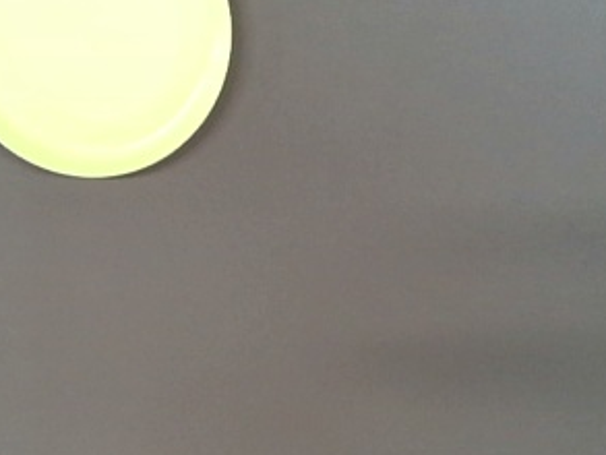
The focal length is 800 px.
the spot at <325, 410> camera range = 60.9 centimeters
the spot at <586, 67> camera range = 56.5 centimeters
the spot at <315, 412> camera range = 60.9 centimeters
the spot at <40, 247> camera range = 55.9 centimeters
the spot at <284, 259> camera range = 57.8 centimeters
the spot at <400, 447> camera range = 62.2 centimeters
